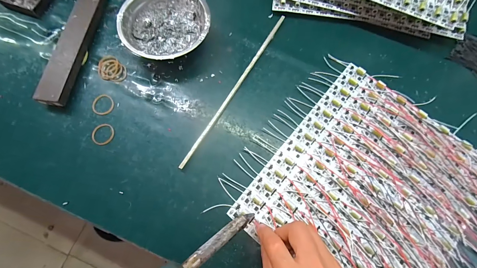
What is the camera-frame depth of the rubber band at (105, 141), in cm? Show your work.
Opposite edges: (91, 134), (114, 134)
Real size across the line of sight ≈ 3.3 cm
Size in the image = 114 − 91 = 23 px
Focal length ≈ 230 px
Depth = focal length × real size ÷ size in the image = 230 × 3.3 ÷ 23 = 33.0 cm
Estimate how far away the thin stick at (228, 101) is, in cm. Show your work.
Opposite edges: (284, 16), (180, 169)
Real size across the line of sight ≈ 26.9 cm
Size in the image = √((284 − 180)² + (169 − 16)²) = 185 px
Depth = focal length × real size ÷ size in the image = 230 × 26.9 ÷ 185 = 33.4 cm
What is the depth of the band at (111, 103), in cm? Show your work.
Opposite edges: (91, 104), (114, 104)
Real size across the line of sight ≈ 3.3 cm
Size in the image = 114 − 91 = 23 px
Depth = focal length × real size ÷ size in the image = 230 × 3.3 ÷ 23 = 33.0 cm
